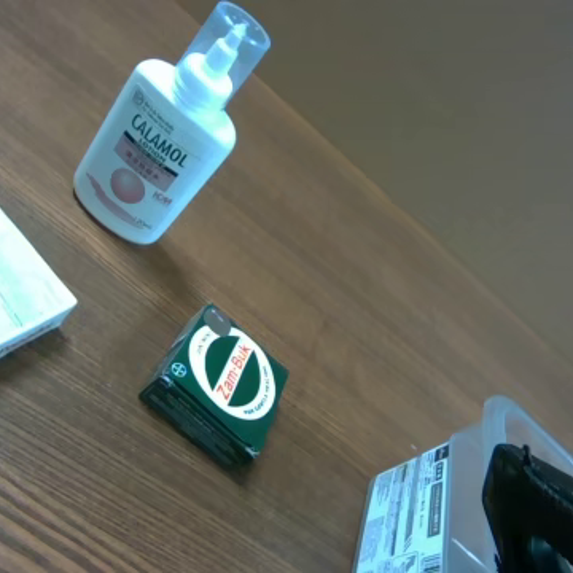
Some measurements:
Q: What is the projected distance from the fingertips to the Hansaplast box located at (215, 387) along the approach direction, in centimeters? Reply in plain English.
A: The along-axis distance from the fingertips to the Hansaplast box located at (215, 387) works out to 13.5 cm.
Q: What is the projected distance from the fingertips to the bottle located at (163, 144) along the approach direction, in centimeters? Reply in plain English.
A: The along-axis distance from the fingertips to the bottle located at (163, 144) works out to 19.5 cm.
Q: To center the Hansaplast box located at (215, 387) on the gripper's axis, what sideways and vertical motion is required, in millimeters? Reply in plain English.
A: Aligning the claw with the Hansaplast box located at (215, 387) in gripper coordinates takes 11 mm left and 83 mm down.
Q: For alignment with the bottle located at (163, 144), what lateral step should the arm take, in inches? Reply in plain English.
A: The TCP must translate sideways to align with the bottle located at (163, 144), by 1.5 in left.
